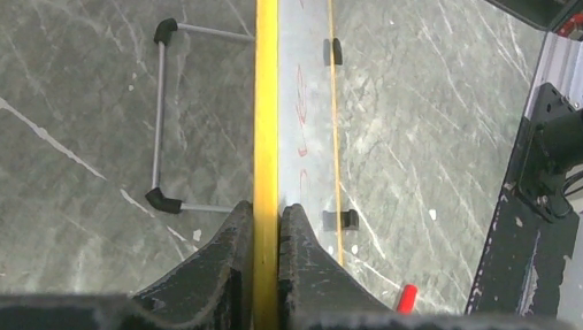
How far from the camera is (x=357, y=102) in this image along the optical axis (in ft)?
1.60

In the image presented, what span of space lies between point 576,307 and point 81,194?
535 millimetres

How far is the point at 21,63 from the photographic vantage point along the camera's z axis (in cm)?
33.9

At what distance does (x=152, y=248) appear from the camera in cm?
34.7

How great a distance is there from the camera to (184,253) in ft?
1.17

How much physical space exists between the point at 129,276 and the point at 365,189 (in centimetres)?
22.3

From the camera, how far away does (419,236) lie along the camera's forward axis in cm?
47.5

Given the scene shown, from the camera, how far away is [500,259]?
1.705 feet

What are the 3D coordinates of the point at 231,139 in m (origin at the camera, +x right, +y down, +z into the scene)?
(-0.049, -0.021, 0.405)

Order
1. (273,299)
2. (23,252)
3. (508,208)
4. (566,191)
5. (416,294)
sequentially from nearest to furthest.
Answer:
(273,299) → (23,252) → (416,294) → (508,208) → (566,191)

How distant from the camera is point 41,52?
1.142 ft

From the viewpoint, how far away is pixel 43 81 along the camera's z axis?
343mm

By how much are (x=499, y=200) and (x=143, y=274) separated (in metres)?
0.40

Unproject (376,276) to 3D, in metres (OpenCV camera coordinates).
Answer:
(0.075, 0.098, 0.436)

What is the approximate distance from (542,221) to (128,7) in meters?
0.50

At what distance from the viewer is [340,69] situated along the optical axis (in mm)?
489

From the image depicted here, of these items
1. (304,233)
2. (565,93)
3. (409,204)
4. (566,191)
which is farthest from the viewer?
(565,93)

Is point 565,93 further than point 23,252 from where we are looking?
Yes

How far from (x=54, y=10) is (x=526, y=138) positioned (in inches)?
20.85

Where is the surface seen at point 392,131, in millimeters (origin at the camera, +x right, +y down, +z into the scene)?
(102, -34, 500)

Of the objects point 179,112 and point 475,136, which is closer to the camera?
point 179,112

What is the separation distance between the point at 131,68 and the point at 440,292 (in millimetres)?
339

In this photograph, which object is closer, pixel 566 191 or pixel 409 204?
pixel 409 204
